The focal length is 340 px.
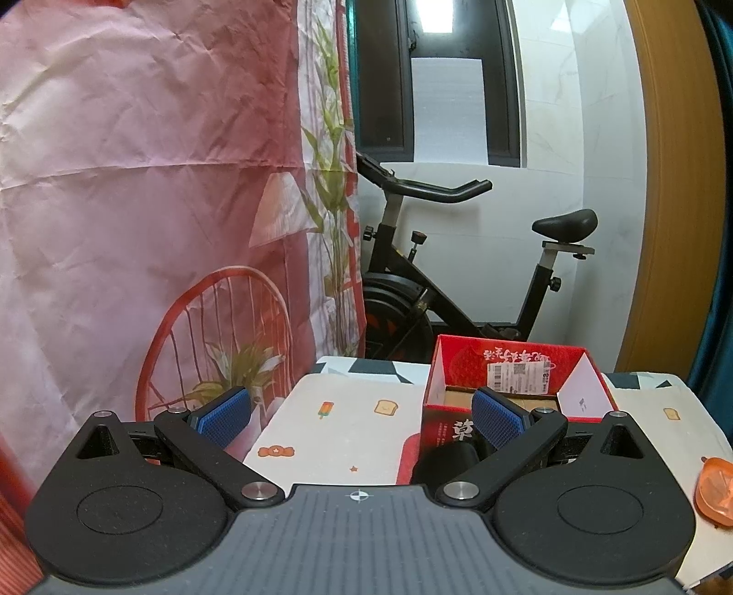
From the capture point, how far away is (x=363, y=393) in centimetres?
70.3

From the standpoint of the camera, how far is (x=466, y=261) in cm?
141.9

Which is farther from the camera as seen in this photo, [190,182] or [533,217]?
[533,217]

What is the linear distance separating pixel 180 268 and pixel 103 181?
0.485 ft

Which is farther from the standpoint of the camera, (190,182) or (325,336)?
(325,336)

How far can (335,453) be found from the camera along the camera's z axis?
0.538m

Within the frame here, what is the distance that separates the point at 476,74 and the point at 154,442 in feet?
5.534

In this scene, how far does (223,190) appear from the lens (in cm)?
41.9

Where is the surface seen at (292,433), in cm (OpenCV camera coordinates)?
(-12.6, 21.9, 58.2)

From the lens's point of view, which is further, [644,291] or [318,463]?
[644,291]

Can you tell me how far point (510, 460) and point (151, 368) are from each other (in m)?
0.360

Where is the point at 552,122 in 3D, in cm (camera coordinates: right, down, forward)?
(79.2, -78.9, 110.4)

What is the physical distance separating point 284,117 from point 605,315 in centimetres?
117.6

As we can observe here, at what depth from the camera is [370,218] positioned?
1.354 metres

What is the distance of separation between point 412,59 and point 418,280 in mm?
1053

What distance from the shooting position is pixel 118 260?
0.263 meters

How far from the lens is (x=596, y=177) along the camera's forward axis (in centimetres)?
103.0

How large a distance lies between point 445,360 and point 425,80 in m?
1.312

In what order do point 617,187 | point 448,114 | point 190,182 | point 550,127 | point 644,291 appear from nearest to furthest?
point 190,182 < point 644,291 < point 617,187 < point 550,127 < point 448,114

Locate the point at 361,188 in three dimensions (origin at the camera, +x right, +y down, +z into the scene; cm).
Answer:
(-0.2, -53.0, 140.1)

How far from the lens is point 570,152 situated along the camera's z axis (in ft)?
3.703

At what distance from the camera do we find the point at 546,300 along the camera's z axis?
139.8cm

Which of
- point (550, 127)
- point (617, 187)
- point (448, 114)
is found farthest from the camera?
point (448, 114)
